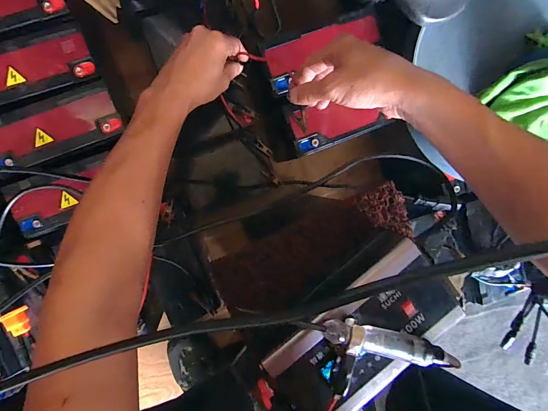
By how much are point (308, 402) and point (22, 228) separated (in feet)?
1.357

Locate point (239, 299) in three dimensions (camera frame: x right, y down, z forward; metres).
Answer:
(-0.039, 0.106, 0.359)

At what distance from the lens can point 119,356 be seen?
0.243 m

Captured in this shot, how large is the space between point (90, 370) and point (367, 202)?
30.5cm

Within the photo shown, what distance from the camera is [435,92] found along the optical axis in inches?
11.39

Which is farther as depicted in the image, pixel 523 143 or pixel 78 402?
pixel 523 143

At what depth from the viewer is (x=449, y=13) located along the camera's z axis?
37.8 centimetres

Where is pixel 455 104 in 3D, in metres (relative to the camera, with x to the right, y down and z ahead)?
(0.155, -0.087, 0.286)

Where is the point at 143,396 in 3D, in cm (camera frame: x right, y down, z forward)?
(-25.9, 37.6, 61.9)

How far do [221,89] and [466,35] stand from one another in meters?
0.348

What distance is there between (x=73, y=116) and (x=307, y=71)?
312mm

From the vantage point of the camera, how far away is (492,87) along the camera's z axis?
1.461 ft

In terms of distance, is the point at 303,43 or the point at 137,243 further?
the point at 303,43

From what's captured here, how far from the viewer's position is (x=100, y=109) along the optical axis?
419 mm

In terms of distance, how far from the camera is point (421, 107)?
11.68 inches

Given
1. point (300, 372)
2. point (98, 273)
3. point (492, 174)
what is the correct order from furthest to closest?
point (300, 372) → point (492, 174) → point (98, 273)

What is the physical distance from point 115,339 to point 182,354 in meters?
0.380

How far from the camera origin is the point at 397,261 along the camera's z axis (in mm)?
313

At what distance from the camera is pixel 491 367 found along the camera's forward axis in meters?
0.776

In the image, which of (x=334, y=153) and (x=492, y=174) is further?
(x=334, y=153)

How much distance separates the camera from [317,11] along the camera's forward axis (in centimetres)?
65.7

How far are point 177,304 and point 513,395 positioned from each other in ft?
2.772

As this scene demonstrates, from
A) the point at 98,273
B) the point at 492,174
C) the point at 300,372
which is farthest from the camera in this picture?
the point at 300,372
